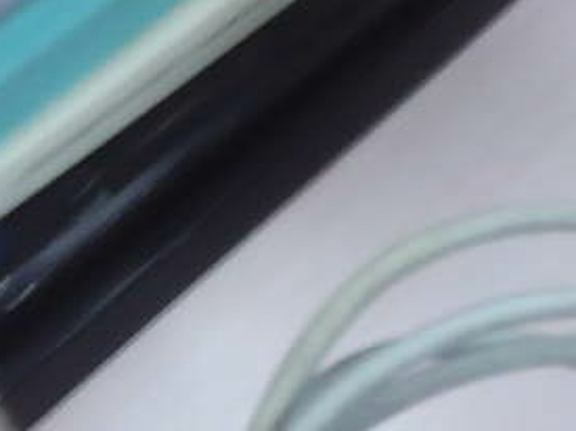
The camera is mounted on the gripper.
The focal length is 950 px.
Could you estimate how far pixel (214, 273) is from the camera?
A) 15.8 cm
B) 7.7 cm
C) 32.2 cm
C) 32.2 cm
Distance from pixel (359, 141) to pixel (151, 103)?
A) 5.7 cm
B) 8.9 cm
B) 8.9 cm
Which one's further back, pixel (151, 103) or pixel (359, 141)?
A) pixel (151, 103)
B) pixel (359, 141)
B) pixel (359, 141)
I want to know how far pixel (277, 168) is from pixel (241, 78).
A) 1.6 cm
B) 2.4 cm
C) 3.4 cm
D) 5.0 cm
C) 3.4 cm
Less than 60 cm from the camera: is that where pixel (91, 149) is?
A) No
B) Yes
B) Yes
